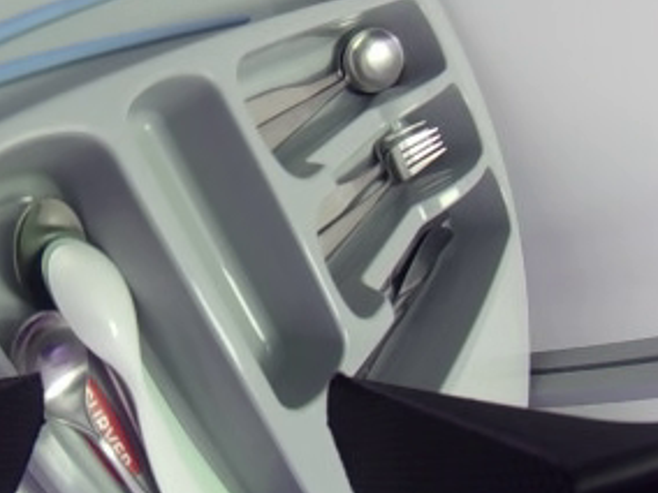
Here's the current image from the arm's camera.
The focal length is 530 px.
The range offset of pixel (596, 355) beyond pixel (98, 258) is 16.5 in.
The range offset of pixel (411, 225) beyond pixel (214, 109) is 5.5 in.
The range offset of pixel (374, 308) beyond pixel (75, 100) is 3.7 in.
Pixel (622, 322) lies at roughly 30.6 in from the camera.
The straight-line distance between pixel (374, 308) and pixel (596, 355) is 18.6 in.
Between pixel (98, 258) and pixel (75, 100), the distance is 2.0 in.
